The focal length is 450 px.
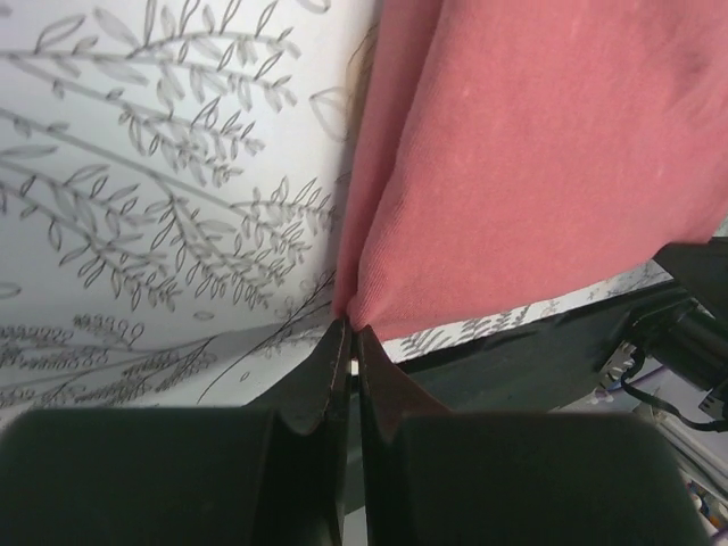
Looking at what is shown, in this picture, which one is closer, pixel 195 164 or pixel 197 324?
pixel 195 164

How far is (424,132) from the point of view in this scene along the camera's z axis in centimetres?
11.4

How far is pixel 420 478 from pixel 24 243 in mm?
95

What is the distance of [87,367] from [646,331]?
0.449m

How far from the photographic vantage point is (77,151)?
0.085 meters

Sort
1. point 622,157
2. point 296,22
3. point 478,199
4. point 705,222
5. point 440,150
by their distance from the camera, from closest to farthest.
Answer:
point 296,22 < point 440,150 < point 478,199 < point 622,157 < point 705,222

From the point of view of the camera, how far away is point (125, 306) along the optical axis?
110 millimetres

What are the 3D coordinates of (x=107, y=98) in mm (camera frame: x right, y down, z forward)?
(-46, -33, 82)

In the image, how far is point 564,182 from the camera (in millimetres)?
162

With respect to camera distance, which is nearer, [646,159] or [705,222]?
[646,159]

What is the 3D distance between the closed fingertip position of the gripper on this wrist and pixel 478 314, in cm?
6.3

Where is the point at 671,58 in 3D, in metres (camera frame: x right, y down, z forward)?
(0.110, -0.076, 0.154)

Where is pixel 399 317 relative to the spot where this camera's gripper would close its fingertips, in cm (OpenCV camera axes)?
(1.7, -0.4, 0.4)

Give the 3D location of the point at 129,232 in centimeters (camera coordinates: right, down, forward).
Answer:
(-5.1, -1.0, 10.0)

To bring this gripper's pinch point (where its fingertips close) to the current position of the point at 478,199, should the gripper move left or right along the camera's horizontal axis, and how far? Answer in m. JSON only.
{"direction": "right", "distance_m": 0.040}

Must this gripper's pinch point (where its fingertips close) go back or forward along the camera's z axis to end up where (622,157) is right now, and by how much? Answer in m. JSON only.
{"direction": "forward", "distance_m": 0.024}

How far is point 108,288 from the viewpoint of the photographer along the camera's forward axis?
0.105 metres

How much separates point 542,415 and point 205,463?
2.5cm

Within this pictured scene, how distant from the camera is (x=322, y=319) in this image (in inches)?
6.07

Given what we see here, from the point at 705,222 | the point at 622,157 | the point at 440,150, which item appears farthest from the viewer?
the point at 705,222

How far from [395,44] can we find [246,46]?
0.035m

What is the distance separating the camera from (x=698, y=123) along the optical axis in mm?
190

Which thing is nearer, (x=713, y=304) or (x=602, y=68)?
(x=602, y=68)

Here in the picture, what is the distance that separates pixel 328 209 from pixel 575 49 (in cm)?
8.5

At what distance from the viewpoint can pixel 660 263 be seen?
267 millimetres

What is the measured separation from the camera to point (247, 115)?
99 millimetres
